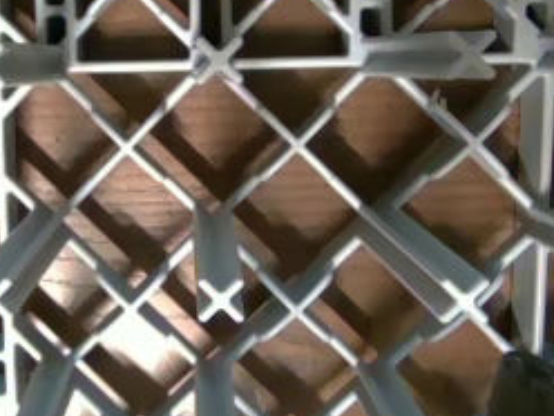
[request] What is the distance between the camera and the rack at (307, 88)? Report lengths in m. No need to be exact. Number only.
[reply] 0.25
[request] Please tell me the depth of the point at (153, 249) as seen from the camera. Report lengths in m. No need to be exact. Number only.
[reply] 0.26
[request] Check whether the distance from the camera to the point at (126, 367) is below 0.45 meters.
[reply] Yes
[request] Between the point at (405, 43) and the point at (376, 130), which is at greater depth?
[reply] point at (376, 130)
[request] How far is it from the point at (537, 347) over to the rack at (307, 88)? Report lengths in m. No need to be exact. Number only.
[reply] 0.11
[request] What is the distance between the camera and the point at (358, 21)? Report lengths in m. No need to be exact. Number only.
[reply] 0.23
